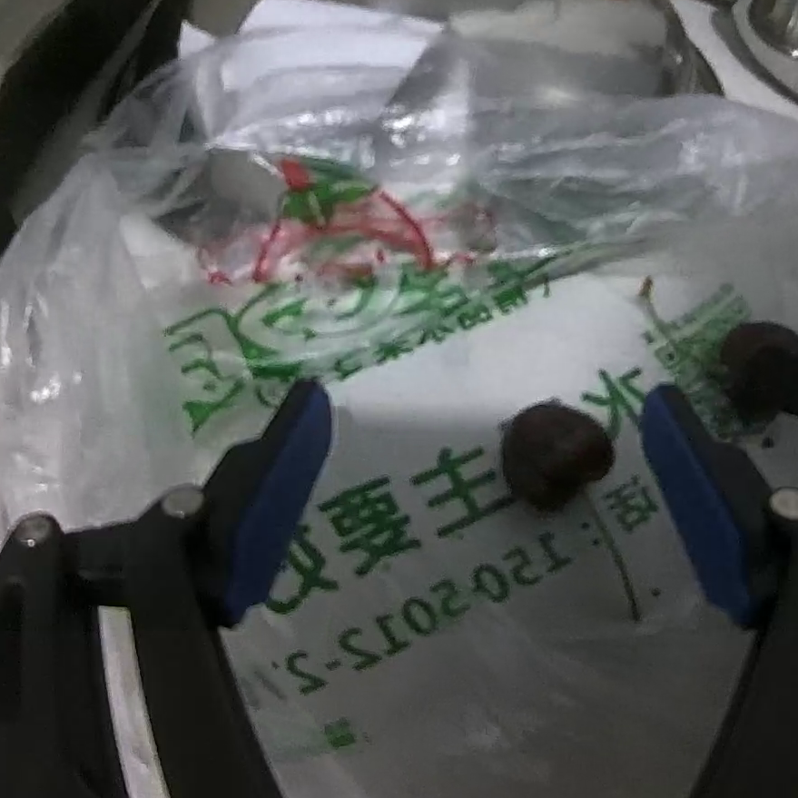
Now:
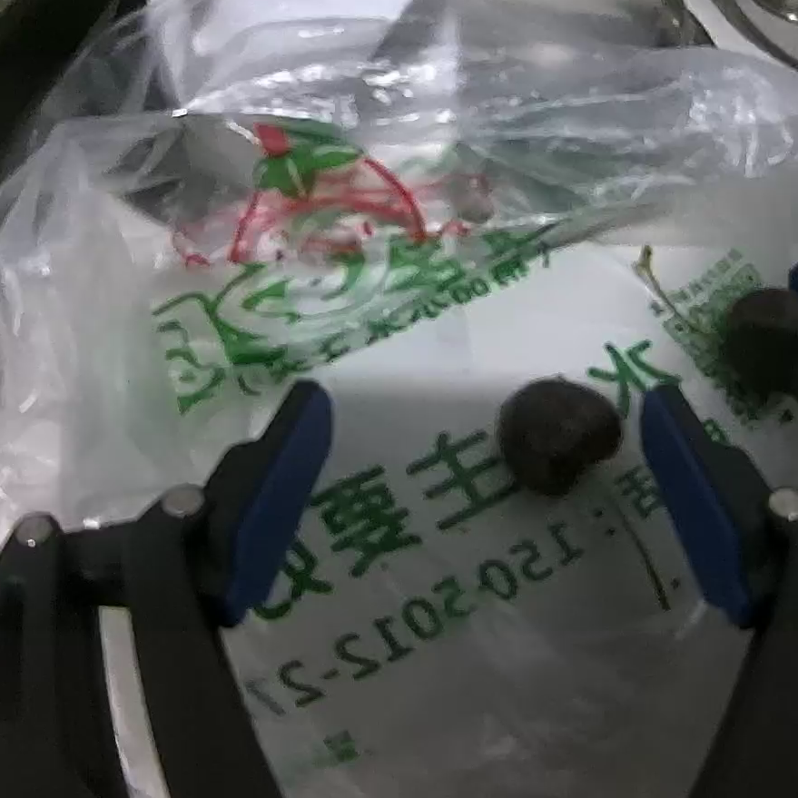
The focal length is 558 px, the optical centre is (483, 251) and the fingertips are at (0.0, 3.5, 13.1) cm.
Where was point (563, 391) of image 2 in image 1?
[558, 413]
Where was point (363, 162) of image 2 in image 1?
[378, 196]
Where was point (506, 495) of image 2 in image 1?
[500, 506]
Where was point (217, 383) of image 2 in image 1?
[236, 394]
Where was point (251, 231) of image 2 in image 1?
[272, 253]
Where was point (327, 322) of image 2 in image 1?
[340, 341]
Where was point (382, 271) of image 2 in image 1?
[393, 296]
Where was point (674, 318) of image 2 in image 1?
[666, 346]
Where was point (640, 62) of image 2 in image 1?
[638, 109]
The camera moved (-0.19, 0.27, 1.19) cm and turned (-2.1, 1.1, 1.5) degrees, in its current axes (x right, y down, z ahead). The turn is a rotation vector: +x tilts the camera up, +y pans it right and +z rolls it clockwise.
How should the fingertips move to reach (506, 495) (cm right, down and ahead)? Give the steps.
Same point in image 1: (500, 506)
Lens distortion: too large to triangulate
Depth by eye ≈ 12.1 cm
Right of the camera ≈ 0.5 cm
Down from the camera ≈ 5.7 cm
From the fingertips = (right, down, depth) - fingertips = (0.5, 5.7, 12.1) - (0.0, 3.5, 13.1) = (0.5, 2.2, -1.0) cm
Between the fingers? no
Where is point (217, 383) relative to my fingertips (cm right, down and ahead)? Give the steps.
Same point in image 1: (236, 394)
Lens distortion: too large to triangulate
Depth by eye ≈ 12.2 cm
Right of the camera ≈ -6.5 cm
Down from the camera ≈ 3.2 cm
From the fingertips = (right, down, depth) - fingertips = (-6.5, 3.2, 12.2) - (0.0, 3.5, 13.1) = (-6.5, -0.3, -0.9) cm
Between the fingers? no
